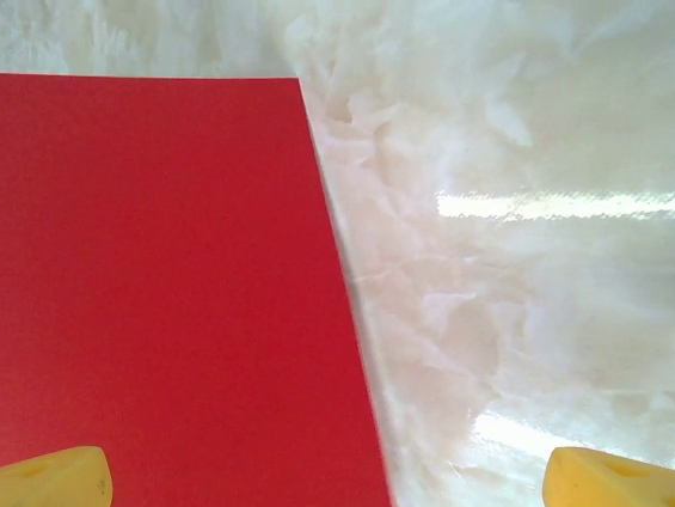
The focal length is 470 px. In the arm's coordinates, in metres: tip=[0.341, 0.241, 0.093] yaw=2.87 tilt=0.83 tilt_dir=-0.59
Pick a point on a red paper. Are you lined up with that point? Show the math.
Red paper: at (146, 301)
Spot straight below the gripper: (514, 362)
Error right in the image ≈ -0.089 m
Error up in the image ≈ 0.019 m
Image right, in the arm's axes = (cos(yaw), sin(yaw)) = (cos(2.87), sin(2.87)) = (-0.963, 0.268)
Image up, in the arm's axes = (-sin(yaw), cos(yaw)) = (-0.268, -0.963)
Move = error right · image right + error up · image up = -0.089 · (-0.963, 0.268) + 0.019 · (-0.268, -0.963) = (0.081, -0.042) m
New position = tip + move = (0.341, 0.241) + (0.081, -0.042) = (0.422, 0.199) m
Length of the move = √(0.081² + (-0.042)²) = 0.091 m
Lined up (within 0.02 m)? 0.091 ≥ 0.02, so no
